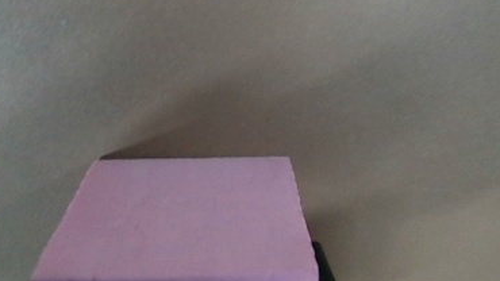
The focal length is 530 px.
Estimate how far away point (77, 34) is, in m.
0.160
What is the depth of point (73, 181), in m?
0.174
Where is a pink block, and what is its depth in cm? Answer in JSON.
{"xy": [176, 278], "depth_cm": 10.9}
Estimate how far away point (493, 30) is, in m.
0.157
